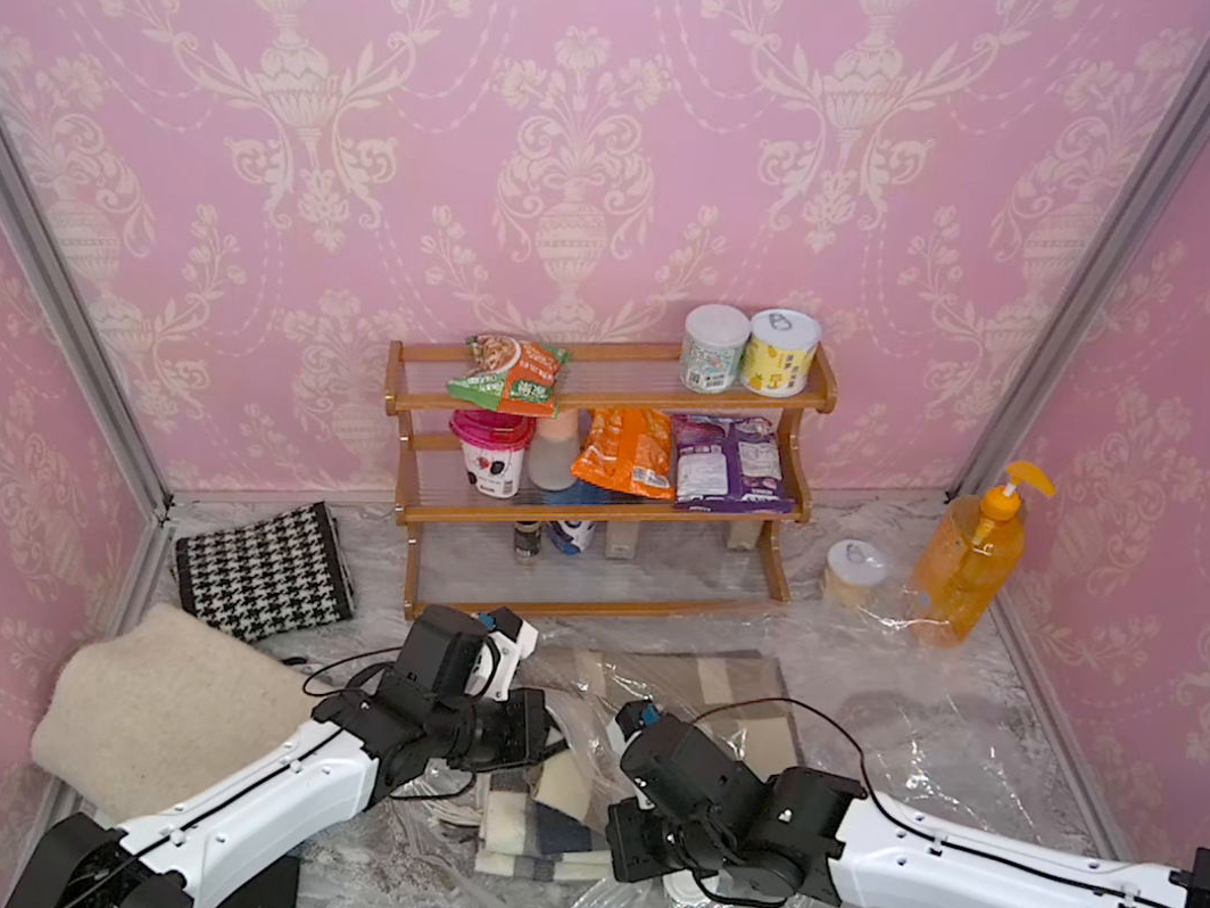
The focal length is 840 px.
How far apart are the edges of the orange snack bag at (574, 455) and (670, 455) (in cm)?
12.3
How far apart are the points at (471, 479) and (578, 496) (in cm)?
14.3
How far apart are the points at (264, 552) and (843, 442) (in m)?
0.81
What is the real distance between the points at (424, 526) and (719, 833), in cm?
70.4
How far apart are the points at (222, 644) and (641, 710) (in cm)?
52.2
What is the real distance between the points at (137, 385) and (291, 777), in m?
0.77
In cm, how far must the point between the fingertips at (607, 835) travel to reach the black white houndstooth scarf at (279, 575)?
54.1
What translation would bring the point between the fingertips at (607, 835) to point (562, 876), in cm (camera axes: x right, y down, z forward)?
-4.1, 6.0, 5.9
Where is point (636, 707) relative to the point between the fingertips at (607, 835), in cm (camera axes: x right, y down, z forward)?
1.9, -13.3, -6.3
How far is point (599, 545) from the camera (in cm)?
113.7
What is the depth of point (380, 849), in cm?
90.4
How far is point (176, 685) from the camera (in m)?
0.96
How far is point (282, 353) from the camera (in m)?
1.07
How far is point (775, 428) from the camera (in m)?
1.07
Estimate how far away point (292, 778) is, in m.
0.55
